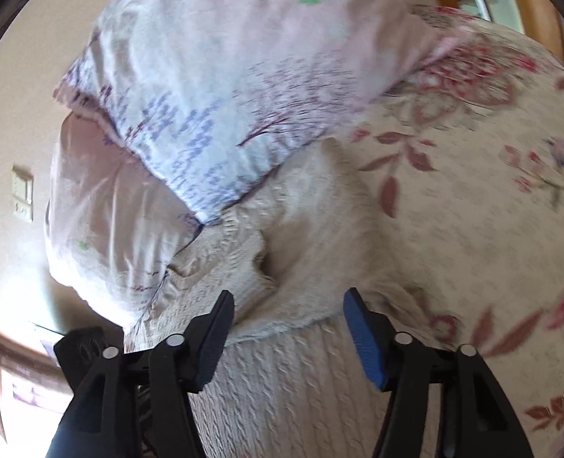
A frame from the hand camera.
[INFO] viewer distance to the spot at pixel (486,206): 0.109 m
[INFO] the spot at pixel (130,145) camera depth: 0.264 m
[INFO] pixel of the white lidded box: no white lidded box visible
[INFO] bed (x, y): (479,223)
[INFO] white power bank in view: false
